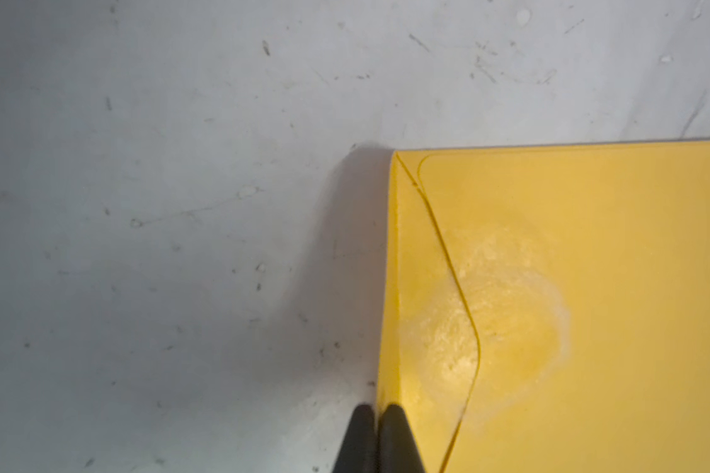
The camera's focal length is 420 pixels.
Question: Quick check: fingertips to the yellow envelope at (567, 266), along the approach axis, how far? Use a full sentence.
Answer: Along the gripper's pointing direction, the yellow envelope at (567, 266) lies ahead of the fingertips by 3.8 centimetres.

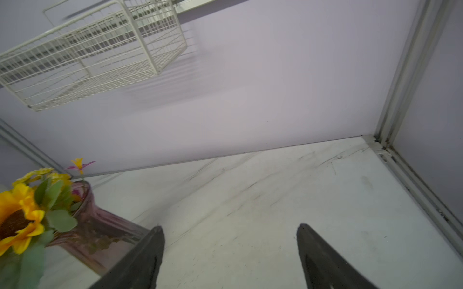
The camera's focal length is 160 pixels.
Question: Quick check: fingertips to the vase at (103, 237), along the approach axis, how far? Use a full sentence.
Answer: Along the gripper's pointing direction, the vase at (103, 237) lies ahead of the fingertips by 11.0 centimetres.

